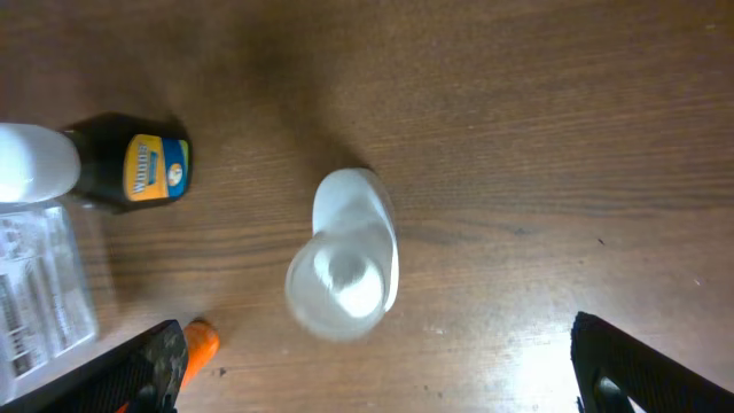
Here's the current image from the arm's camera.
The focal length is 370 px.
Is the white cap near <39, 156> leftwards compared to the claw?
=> Yes
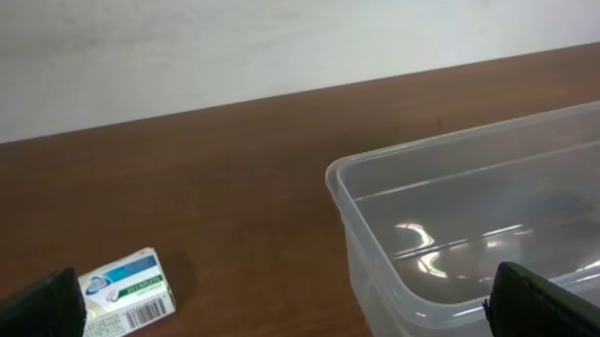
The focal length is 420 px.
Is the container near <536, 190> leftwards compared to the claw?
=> No
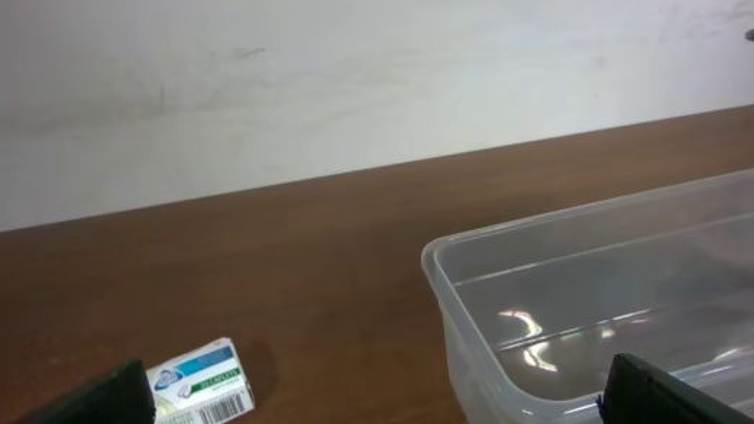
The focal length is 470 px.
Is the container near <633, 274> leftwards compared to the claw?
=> No
